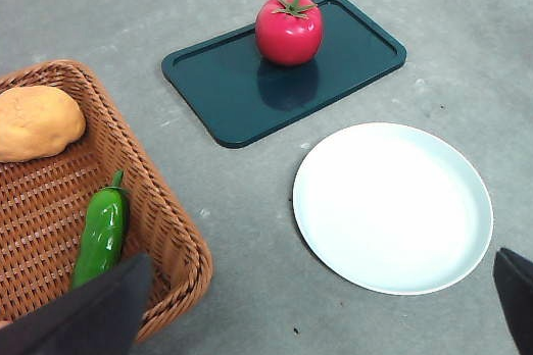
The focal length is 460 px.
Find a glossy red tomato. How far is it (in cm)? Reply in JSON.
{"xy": [289, 23], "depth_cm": 51.2}
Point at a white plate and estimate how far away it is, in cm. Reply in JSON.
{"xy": [393, 208], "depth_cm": 44.6}
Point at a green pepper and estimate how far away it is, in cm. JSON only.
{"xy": [107, 210], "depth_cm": 37.7}
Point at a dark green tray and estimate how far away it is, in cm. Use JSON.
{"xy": [243, 96], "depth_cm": 52.3}
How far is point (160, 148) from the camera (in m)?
0.474
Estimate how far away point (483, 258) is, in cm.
42.4
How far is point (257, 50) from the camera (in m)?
0.574
